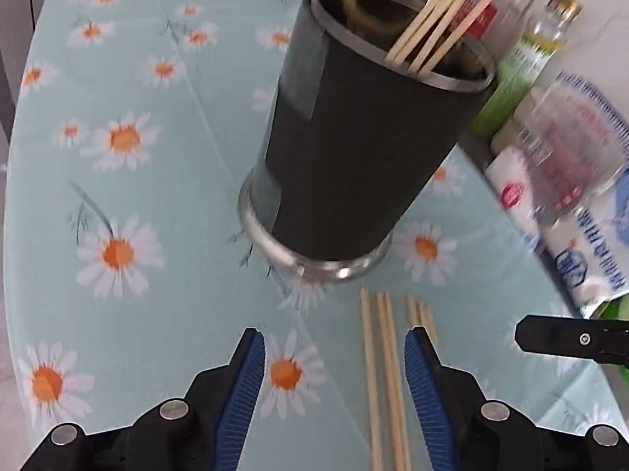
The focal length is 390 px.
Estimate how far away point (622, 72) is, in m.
0.299
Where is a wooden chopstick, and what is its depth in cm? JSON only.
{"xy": [364, 296], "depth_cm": 26.8}
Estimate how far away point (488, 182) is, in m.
0.386
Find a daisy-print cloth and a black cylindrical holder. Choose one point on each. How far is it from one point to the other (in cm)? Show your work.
Daisy-print cloth: at (136, 282), depth ≈ 22.0 cm
Black cylindrical holder: at (361, 130), depth ≈ 16.7 cm
Offset in the image plane ≈ 15.7 cm
Depth offset = 22.0 - 16.7 = 5.3 cm
Straight-line distance = √(offset in the image plane² + depth offset²) = √(15.7² + 5.3²) = 16.6 cm
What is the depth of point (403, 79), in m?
0.142
